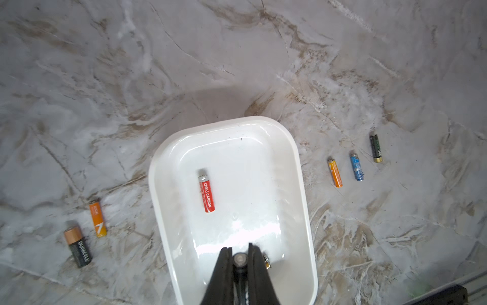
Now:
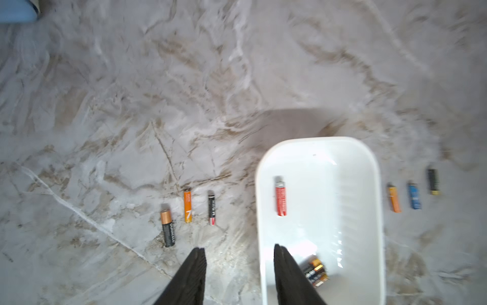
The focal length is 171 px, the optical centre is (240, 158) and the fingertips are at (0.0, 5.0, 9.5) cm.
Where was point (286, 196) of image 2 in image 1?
[211, 190]
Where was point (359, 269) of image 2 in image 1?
[296, 252]
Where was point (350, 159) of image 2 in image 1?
[275, 140]
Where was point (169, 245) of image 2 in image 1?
[82, 264]
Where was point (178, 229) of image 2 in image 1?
[94, 245]
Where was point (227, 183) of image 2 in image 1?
[143, 185]
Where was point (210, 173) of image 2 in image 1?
[121, 177]
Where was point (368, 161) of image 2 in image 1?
[288, 141]
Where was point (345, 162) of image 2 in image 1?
[273, 143]
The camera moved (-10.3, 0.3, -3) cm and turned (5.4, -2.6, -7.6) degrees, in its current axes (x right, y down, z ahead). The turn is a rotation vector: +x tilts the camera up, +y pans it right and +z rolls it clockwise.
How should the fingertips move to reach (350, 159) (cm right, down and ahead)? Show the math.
Same point in image 1: (275, 140)
Lens distortion: small
With the camera's turn undone = (275, 140) rotated by (-5.4, 2.6, 7.6) degrees = (284, 161)
Shift in x = 284 - 350 = -66 px
Pixels from centre = 284 - 240 = 44 px
Depth = (focal length * move right - pixels from centre * move ahead) / shift = (171 * (-10.3) - 44 * (-3)) / (-66) = (-1761.3 - (-132)) / (-66) = -1629.3 / (-66) = 24.7 cm
Right of the camera = (x - centre x) * depth / focal length = (350 - 240) * 24.7 / 171 = 15.9 cm
Down from the camera = (y - centre y) * depth / focal length = (159 - 158) * 24.7 / 171 = 0.1 cm
Offset = (right, down, depth) - fingertips = (15.9, 0.1, 24.7) - (0.0, 5.0, 9.5) = (15.9, -4.9, 15.2) cm
Between the fingers? no
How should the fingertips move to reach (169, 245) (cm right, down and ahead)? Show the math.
Same point in image 1: (82, 264)
Lens distortion: small
With the camera's turn undone = (82, 264) rotated by (-5.4, 2.6, 7.6) degrees = (74, 260)
Shift in x = 74 - 169 = -95 px
Pixels from centre = 74 - 240 = -166 px
Depth = (focal length * move right - pixels from centre * move ahead) / shift = (171 * (-10.3) - (-166) * (-3)) / (-95) = (-1761.3 - 498) / (-95) = -2259.3 / (-95) = 23.8 cm
Right of the camera: about -9.9 cm
Down from the camera: about 11.2 cm
Offset = (right, down, depth) - fingertips = (-9.9, 11.2, 23.8) - (0.0, 5.0, 9.5) = (-9.9, 6.2, 14.3) cm
Between the fingers? no
